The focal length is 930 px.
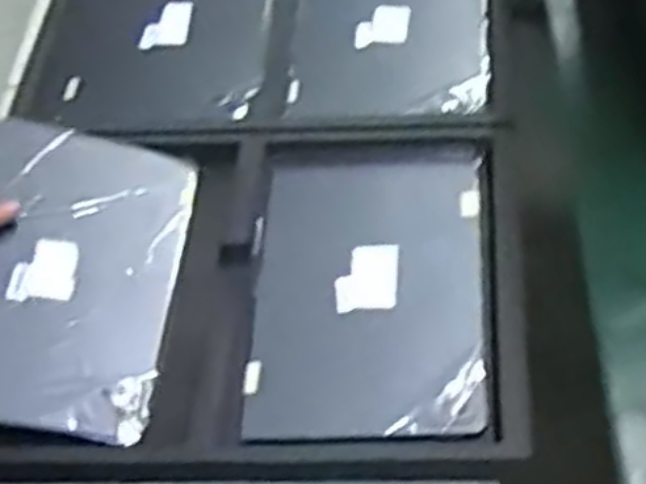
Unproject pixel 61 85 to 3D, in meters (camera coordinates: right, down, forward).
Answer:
(-0.217, -0.129, 0.821)

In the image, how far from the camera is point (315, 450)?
600 mm

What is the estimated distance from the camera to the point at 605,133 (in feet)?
2.087

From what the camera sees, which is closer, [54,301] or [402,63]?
[54,301]

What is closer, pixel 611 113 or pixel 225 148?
pixel 611 113

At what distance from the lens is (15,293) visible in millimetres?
663

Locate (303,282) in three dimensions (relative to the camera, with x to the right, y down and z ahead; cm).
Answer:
(-1.3, 3.0, 68.7)

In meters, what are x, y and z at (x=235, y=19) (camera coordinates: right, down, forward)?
(-0.076, -0.198, 0.866)

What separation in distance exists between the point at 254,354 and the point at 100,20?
386 millimetres

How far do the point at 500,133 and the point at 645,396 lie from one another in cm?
30.0

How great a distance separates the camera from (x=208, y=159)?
0.771 meters

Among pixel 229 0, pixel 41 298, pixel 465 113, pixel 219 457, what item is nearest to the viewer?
pixel 219 457

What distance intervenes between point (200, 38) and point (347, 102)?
0.161 m

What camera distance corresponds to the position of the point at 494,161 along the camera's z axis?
0.730 m

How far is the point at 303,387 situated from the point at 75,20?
44.1 centimetres

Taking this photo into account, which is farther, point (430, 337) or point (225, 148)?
point (225, 148)

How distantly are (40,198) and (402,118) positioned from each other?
28.4cm

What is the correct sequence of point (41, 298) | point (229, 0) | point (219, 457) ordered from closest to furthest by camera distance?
1. point (219, 457)
2. point (41, 298)
3. point (229, 0)

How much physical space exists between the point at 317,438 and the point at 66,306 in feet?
0.664

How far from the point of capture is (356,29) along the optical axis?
0.837 m

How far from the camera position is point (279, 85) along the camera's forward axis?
2.660ft

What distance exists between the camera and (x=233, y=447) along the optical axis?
1.978 ft

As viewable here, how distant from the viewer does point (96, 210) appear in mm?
721
